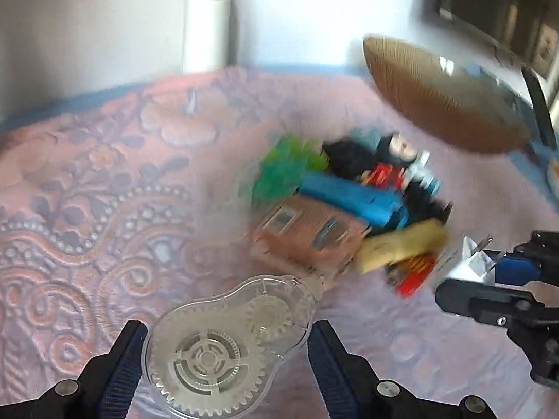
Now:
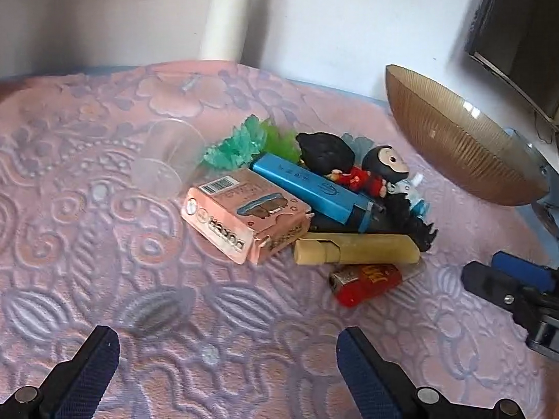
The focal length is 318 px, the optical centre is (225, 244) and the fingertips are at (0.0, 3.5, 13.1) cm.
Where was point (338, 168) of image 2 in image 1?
[367, 169]
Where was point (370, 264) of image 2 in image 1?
[413, 255]
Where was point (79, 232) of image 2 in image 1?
[165, 301]
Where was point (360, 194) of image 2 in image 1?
[391, 191]
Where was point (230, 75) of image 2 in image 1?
[223, 83]
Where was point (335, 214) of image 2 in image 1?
[379, 219]
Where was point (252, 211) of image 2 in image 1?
[324, 242]
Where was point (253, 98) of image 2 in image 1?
[257, 104]
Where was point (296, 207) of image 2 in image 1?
[356, 226]
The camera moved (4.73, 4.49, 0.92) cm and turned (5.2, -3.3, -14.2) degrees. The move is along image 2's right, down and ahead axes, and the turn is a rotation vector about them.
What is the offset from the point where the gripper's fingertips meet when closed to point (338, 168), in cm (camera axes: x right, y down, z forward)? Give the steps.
Same point in image 1: (367, 169)
Lens distortion: significant, but it mostly cancels in the depth
Corrected for the turn = (367, 169) rotated by (-5.2, 3.3, 14.2) degrees = (398, 237)
Parallax in y = 237 - 168 = 69 px
Pixels from centre = 237 - 244 = -7 px
Depth = (focal length × move down - pixels from centre × move ahead) / parallax = (318 × 4.49 - (-7) × 0.92) / 69 = (1427.82 - (-6.44)) / 69 = 1434.26 / 69 = 20.8 cm
Right of the camera ≈ 8.0 cm
Down from the camera ≈ -5.3 cm
From the fingertips = (right, down, depth) - fingertips = (8.0, -5.3, 20.8) - (0.0, 3.5, 13.1) = (8.0, -8.8, 7.7) cm
Would closing now pinch that exact spot? no
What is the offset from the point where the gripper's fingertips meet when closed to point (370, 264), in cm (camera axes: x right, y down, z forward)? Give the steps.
Same point in image 1: (413, 255)
Lens distortion: too large to triangulate
Depth ≈ 16.7 cm
Right of the camera ≈ 8.2 cm
Down from the camera ≈ 1.1 cm
From the fingertips = (right, down, depth) - fingertips = (8.2, 1.1, 16.7) - (0.0, 3.5, 13.1) = (8.2, -2.4, 3.6) cm
Would closing now pinch that exact spot? no
